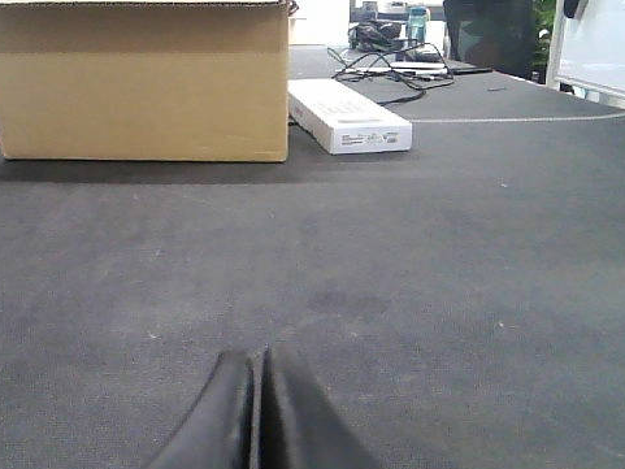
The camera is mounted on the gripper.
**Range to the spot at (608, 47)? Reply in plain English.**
That's 1.594 m.

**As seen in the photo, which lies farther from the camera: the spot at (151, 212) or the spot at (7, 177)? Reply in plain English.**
The spot at (7, 177) is farther.

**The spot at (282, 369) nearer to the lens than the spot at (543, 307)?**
yes

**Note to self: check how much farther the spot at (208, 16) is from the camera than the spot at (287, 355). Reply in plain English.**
By about 0.791 m.

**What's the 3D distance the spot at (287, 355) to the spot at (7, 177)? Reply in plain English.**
About 0.919 m apart.

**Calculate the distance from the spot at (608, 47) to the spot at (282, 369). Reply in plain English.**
1.710 m or so.

